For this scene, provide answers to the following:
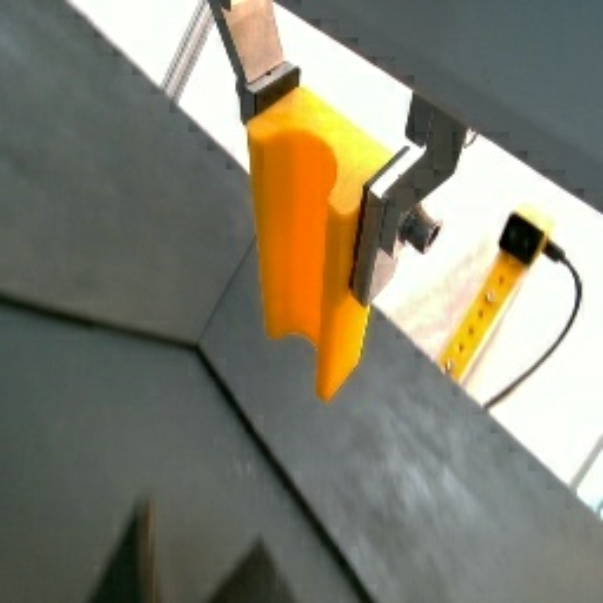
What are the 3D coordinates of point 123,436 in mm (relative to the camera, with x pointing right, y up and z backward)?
(-115, -67, -248)

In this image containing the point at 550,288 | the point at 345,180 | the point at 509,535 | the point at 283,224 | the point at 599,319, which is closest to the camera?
the point at 345,180

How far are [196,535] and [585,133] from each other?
0.238 metres

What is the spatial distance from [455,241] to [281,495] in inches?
14.19

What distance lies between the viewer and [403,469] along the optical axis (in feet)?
1.125

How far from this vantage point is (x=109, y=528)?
19.2 centimetres

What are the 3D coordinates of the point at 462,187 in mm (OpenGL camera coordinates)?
(240, 125, -524)

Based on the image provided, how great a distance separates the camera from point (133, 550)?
0.108m

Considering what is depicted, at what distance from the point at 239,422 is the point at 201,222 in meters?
0.183

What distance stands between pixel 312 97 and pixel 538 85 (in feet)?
0.292

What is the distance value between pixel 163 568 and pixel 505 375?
0.442m

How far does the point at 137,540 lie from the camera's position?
108 mm

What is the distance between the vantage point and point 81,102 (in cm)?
31.9

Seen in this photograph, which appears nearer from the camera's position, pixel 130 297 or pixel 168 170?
pixel 130 297

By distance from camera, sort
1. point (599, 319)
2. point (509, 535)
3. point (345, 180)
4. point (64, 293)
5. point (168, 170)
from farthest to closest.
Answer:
point (599, 319)
point (168, 170)
point (509, 535)
point (64, 293)
point (345, 180)

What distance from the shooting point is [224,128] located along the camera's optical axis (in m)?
0.754

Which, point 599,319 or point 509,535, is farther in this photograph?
point 599,319

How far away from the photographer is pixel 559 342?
42.0 centimetres

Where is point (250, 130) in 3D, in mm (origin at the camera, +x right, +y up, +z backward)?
(-15, 45, -127)

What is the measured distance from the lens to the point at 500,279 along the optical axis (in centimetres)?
45.1

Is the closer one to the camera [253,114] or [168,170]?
[253,114]

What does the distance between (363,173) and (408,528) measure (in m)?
0.273

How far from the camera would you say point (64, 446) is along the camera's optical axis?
210mm
